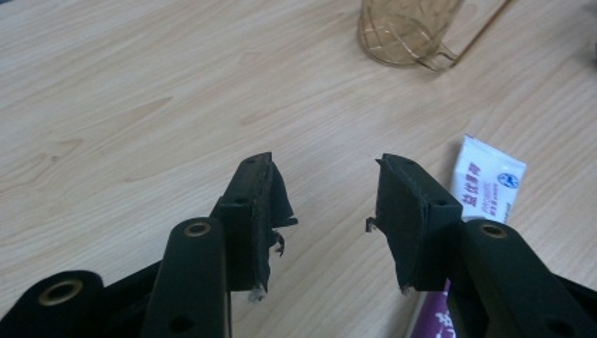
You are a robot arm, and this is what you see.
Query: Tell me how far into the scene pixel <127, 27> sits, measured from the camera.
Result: About 27.9 centimeters.
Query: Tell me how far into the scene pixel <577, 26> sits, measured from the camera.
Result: About 28.7 centimeters.
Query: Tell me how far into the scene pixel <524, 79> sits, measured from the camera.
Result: About 25.7 centimeters.
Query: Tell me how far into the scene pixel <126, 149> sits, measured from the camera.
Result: About 22.2 centimeters.
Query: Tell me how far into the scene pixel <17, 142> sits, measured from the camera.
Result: About 22.4 centimeters.
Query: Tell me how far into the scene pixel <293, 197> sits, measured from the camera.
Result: About 20.7 centimeters.
